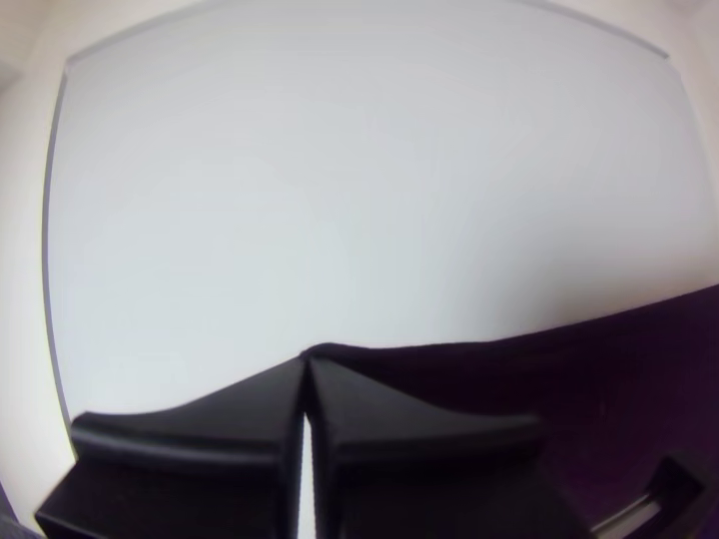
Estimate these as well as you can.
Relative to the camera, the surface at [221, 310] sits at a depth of 39.0 centimeters.
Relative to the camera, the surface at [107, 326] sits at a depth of 38.9 centimeters.
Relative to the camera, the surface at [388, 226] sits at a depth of 39.7 centimeters.
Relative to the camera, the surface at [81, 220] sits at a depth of 39.4 centimeters.
